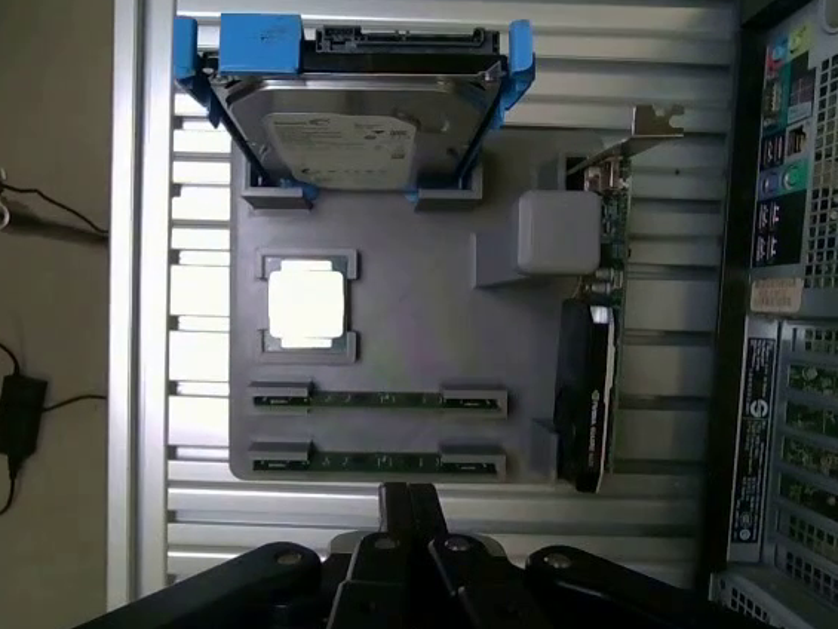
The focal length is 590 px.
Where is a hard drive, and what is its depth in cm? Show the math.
Position in the image: (344, 109)
Endpoints: (197, 100), (507, 108)
Size in the image = √((507 − 197)² + (108 − 100)²) = 310 px
Physical size ≈ 11.1 cm
Depth = focal length × physical size ÷ size in the image = 590 × 11.1 ÷ 310 = 21.1 cm
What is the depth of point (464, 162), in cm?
28.0
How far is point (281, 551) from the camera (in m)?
0.105
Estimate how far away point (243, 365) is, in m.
0.343
